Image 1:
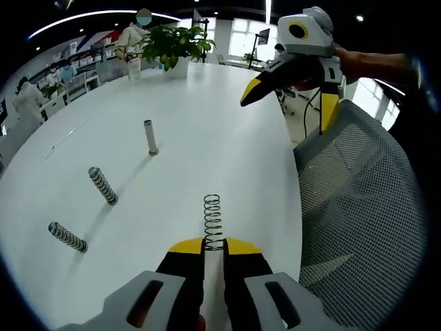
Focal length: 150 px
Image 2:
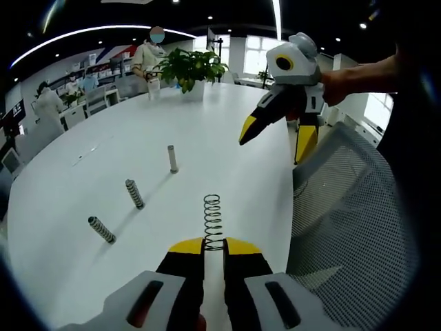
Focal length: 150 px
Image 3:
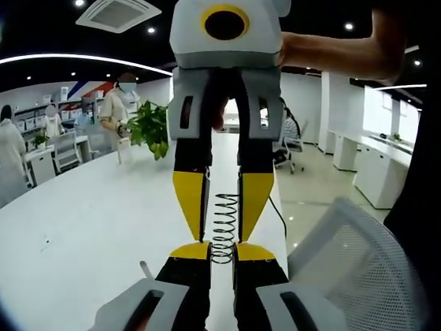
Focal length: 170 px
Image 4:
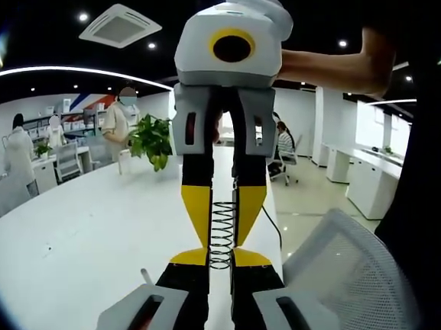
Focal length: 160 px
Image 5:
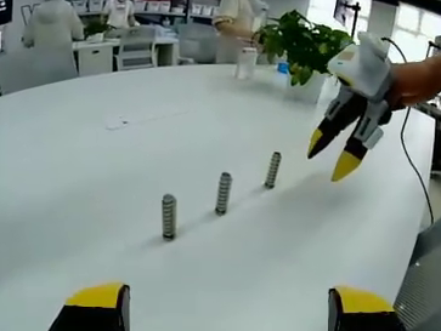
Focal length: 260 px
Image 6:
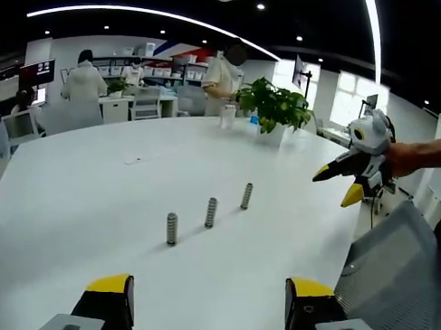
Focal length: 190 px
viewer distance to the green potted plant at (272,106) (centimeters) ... 84.9
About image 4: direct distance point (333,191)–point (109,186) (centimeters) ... 326.0
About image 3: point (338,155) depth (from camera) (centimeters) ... 286.9
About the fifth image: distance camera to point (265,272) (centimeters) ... 25.4
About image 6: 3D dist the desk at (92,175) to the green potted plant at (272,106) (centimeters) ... 78.0
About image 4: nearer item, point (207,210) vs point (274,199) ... point (207,210)
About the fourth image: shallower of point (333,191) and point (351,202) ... point (351,202)
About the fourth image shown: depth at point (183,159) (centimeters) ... 11.2
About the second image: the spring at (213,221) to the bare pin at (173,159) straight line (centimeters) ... 13.9
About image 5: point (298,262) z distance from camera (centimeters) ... 26.9
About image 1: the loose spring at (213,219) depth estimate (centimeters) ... 15.8
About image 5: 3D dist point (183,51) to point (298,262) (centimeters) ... 260.1
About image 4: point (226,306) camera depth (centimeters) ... 19.3
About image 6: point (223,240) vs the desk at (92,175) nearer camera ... point (223,240)
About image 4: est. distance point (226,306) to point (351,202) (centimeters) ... 286.8
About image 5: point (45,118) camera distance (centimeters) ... 54.8
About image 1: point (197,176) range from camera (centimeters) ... 19.9
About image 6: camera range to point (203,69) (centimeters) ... 570.3
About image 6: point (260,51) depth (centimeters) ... 565.4
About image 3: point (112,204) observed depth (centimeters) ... 46.5
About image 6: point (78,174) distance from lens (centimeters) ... 41.8
